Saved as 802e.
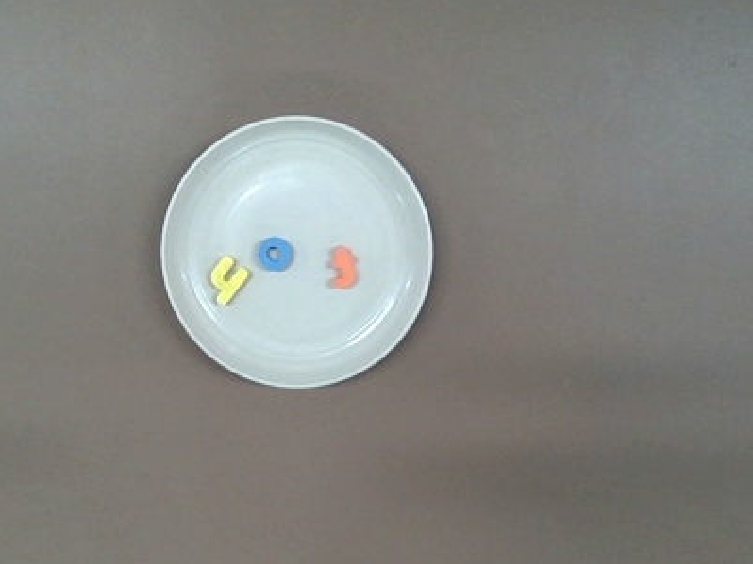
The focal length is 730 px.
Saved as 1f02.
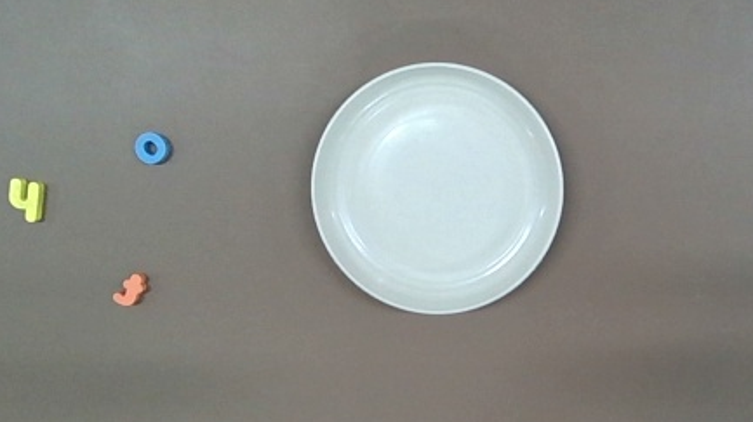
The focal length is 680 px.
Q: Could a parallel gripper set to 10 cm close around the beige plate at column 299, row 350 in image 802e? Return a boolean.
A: false
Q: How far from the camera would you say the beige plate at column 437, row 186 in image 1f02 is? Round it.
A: 55 cm from the camera.
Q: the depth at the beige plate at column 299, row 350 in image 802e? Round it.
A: 56 cm from the camera.
